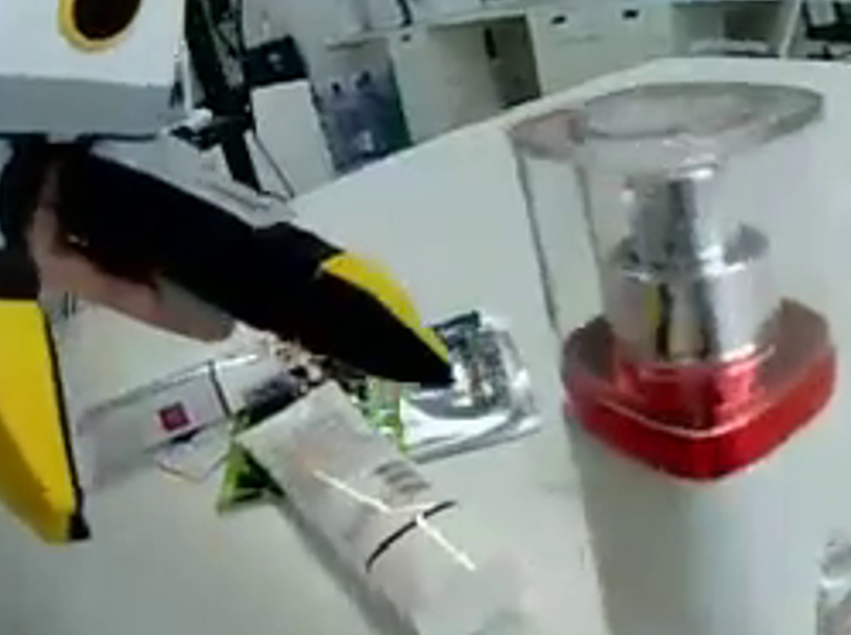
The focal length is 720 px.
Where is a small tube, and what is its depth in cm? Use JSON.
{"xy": [367, 500], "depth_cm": 25.4}
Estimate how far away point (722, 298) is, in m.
0.094
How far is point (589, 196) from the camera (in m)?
0.100
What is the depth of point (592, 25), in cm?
266.9
